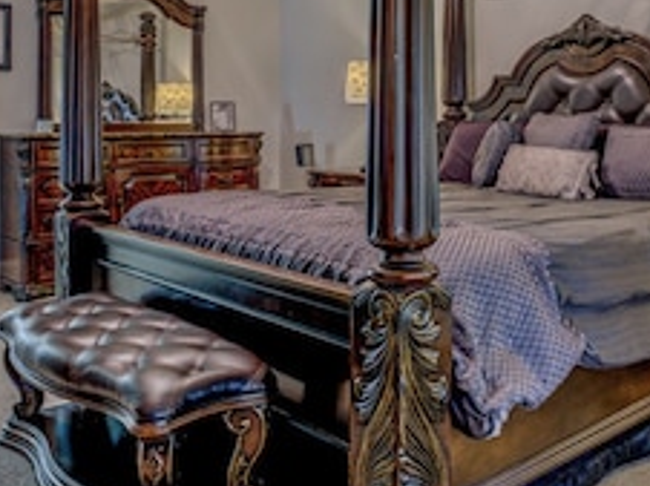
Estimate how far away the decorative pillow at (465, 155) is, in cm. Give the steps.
Edges: (473, 121), (451, 182)
Actual size ≈ 36.0 cm
Size in the image = √((473 − 451)² + (182 − 121)²) = 65 px
Focal length ≈ 820 px
Depth = focal length × actual size ÷ size in the image = 820 × 36.0 ÷ 65 = 454.2 cm
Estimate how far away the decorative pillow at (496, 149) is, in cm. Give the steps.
Edges: (510, 120), (472, 185)
Actual size ≈ 38.5 cm
Size in the image = √((510 − 472)² + (185 − 120)²) = 75 px
Depth = focal length × actual size ÷ size in the image = 820 × 38.5 ÷ 75 = 420.9 cm
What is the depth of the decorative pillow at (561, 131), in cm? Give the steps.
Edges: (522, 131), (600, 132)
Actual size ≈ 38.2 cm
Size in the image = √((600 − 522)² + (132 − 131)²) = 78 px
Depth = focal length × actual size ÷ size in the image = 820 × 38.2 ÷ 78 = 401.6 cm
